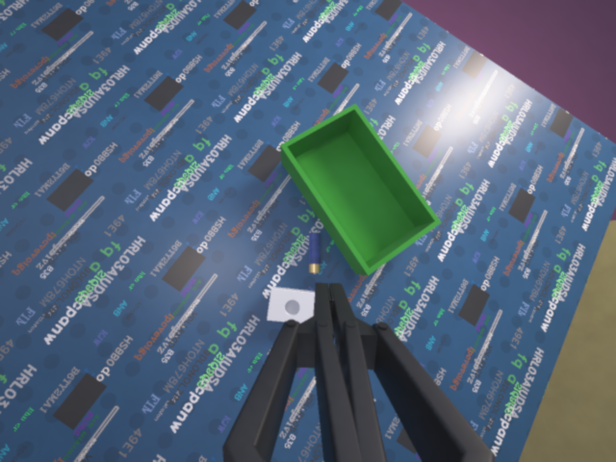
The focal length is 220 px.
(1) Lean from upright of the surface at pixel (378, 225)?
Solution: about 90°
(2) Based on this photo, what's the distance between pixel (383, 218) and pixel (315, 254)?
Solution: about 10.8 cm
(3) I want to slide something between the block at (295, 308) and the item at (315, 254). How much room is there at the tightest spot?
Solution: about 2.1 cm
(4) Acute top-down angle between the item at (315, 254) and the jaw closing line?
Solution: about 89°
